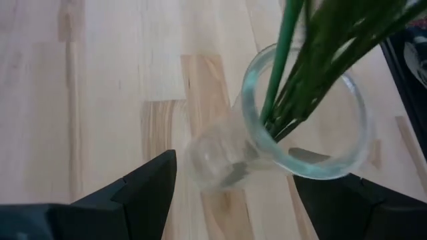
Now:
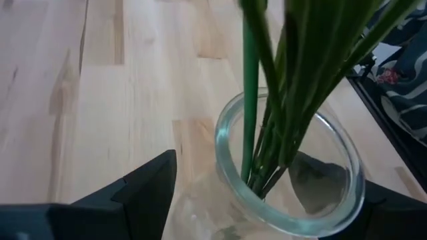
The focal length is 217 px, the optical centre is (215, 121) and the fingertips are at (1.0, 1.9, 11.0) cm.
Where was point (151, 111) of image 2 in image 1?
[159, 44]
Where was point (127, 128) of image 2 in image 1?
[136, 60]
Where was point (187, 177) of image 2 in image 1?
[194, 110]
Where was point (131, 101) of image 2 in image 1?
[139, 32]
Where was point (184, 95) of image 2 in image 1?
[193, 28]
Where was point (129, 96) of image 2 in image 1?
[137, 27]
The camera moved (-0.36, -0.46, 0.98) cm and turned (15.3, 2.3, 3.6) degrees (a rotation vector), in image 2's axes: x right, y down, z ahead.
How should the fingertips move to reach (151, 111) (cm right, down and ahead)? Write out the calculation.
Same point in image 1: (159, 44)
Lens distortion: small
Corrected for the turn = (159, 44) rotated by (-15.3, -2.3, -3.6) degrees = (150, 108)
Shift in y = 108 - 111 = -3 px, too small to triangulate
Estimated depth ~ 25.0 cm
Right of the camera = (x - centre x) * depth / focal length = (151 - 215) * 25.0 / 217 = -7.4 cm
Down from the camera = (y - centre y) * depth / focal length = (111 - 121) * 25.0 / 217 = -1.2 cm
Offset = (right, down, depth) - fingertips = (-7.4, -1.2, 25.0) - (1.0, 1.9, 11.0) = (-8.4, -3.1, 14.0) cm
Between the fingers? no
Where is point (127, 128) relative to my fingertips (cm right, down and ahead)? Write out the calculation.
Same point in image 1: (136, 60)
Lens distortion: small
Corrected for the turn = (136, 60) rotated by (-15.3, -2.3, -3.6) degrees = (127, 124)
Shift in y = 124 - 128 = -4 px, too small to triangulate
Estimated depth ~ 22.9 cm
Right of the camera = (x - centre x) * depth / focal length = (127 - 215) * 22.9 / 217 = -9.3 cm
Down from the camera = (y - centre y) * depth / focal length = (128 - 121) * 22.9 / 217 = 0.7 cm
Offset = (right, down, depth) - fingertips = (-9.3, 0.7, 22.9) - (1.0, 1.9, 11.0) = (-10.3, -1.2, 11.9) cm
Between the fingers? no
